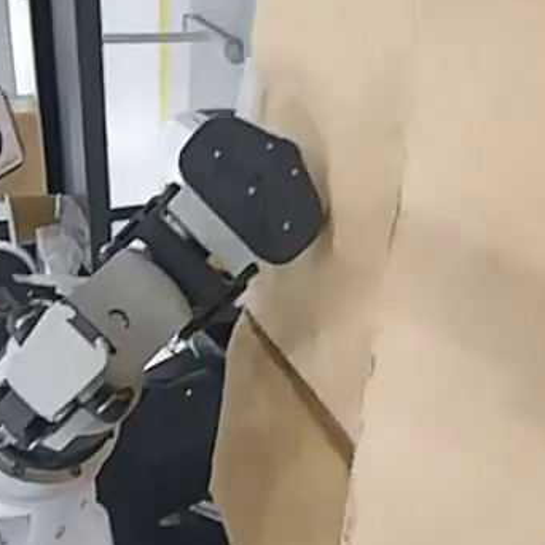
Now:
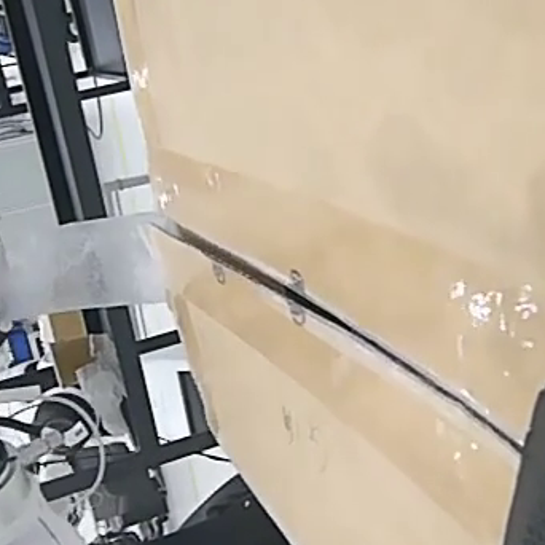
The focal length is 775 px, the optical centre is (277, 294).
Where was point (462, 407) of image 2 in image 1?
out of view
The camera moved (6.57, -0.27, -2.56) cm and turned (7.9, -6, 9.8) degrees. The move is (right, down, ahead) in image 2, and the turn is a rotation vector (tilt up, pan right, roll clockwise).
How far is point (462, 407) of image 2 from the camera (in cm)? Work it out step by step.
In image 1: out of view, so can't triangulate
Estimated depth ≈ 15.5 cm
